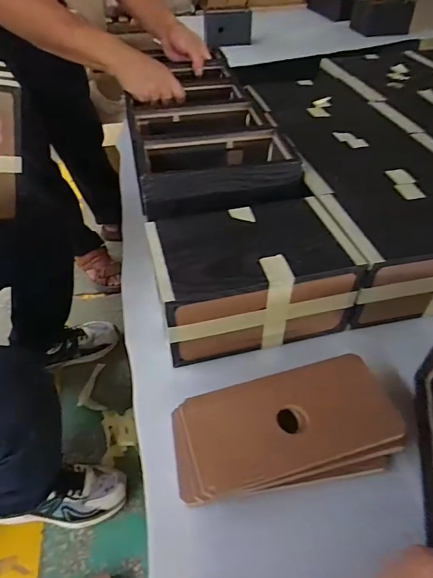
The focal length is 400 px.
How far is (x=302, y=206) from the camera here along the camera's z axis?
0.493 meters

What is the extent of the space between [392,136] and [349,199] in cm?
12.9

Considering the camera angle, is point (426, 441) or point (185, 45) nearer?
point (426, 441)

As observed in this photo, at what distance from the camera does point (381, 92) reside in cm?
76.1

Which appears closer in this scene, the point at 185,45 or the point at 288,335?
the point at 288,335

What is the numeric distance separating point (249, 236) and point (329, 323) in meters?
0.138

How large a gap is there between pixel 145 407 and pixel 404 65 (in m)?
0.868

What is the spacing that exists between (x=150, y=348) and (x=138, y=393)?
6.2 cm

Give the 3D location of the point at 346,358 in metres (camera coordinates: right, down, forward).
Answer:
(0.138, 0.074, 0.428)

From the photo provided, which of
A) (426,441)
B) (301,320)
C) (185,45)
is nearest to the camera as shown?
(426,441)

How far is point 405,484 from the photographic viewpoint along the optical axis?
366 mm

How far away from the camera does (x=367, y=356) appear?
1.652ft

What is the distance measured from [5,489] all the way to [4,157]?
19.53 inches

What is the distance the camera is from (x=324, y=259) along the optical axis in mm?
417

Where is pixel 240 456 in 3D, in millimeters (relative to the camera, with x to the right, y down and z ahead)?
(30, 209, 502)

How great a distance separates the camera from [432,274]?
0.466 m

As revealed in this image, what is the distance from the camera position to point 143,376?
1.467ft

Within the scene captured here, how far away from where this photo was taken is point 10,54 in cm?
81.2

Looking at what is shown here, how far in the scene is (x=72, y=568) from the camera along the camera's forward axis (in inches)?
27.91

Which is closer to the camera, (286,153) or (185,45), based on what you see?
(286,153)

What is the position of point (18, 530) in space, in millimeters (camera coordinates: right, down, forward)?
(-371, 451, 741)

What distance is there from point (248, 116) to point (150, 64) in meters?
0.186

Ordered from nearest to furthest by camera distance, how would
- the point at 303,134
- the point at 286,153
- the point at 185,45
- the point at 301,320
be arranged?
the point at 301,320 → the point at 286,153 → the point at 303,134 → the point at 185,45
